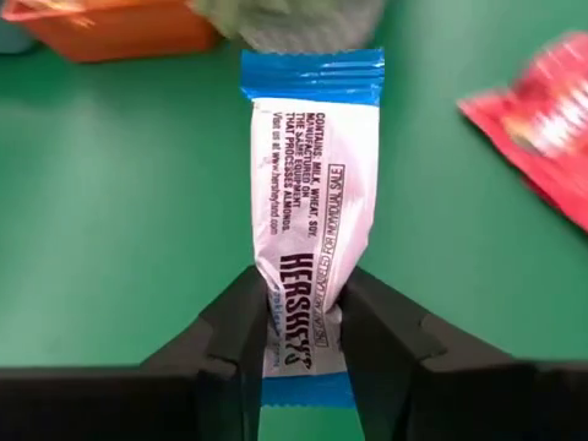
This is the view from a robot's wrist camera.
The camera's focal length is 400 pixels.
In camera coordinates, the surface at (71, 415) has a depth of 3 cm.
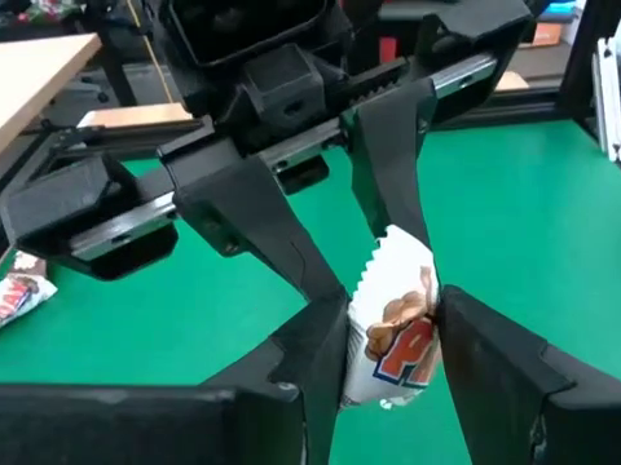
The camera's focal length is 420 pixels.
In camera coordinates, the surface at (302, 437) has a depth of 6 cm.
